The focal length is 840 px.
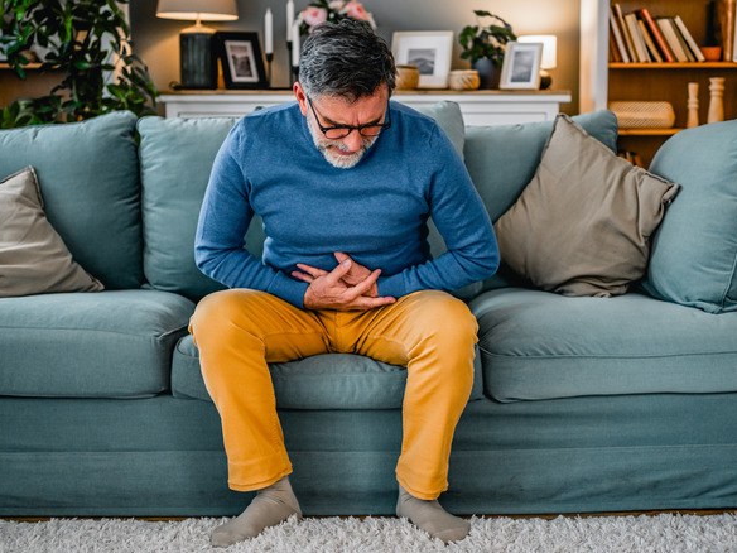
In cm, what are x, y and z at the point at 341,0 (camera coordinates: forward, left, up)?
(427, 14, 140)

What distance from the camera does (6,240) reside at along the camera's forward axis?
2.05 m

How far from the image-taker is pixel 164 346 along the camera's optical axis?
175cm

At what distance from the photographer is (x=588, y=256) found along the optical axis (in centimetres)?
207

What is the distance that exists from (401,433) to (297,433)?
0.21 m

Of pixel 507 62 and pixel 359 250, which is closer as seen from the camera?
pixel 359 250

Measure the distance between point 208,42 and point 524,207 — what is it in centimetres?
252

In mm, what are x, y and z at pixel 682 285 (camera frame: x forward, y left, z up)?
(1926, -710, -21)

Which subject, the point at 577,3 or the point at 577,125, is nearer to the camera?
the point at 577,125

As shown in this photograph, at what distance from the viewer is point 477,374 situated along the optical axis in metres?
1.69

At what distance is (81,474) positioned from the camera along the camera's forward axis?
69.0 inches

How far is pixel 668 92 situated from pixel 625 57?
43 centimetres

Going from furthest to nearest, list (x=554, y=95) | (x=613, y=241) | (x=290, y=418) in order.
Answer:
(x=554, y=95) > (x=613, y=241) > (x=290, y=418)

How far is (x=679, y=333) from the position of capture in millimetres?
1751

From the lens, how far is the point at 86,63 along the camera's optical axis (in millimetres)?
3279

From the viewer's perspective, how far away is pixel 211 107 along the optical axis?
417 cm

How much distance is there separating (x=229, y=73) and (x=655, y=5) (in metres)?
2.27

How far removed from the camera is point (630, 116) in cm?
436

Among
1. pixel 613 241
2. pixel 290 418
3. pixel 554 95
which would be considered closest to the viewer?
pixel 290 418

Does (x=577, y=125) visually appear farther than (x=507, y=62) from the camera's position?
No

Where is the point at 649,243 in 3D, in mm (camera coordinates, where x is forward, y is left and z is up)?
(2095, -692, 82)

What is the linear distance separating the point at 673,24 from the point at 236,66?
225 centimetres

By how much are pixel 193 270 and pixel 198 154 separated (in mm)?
309
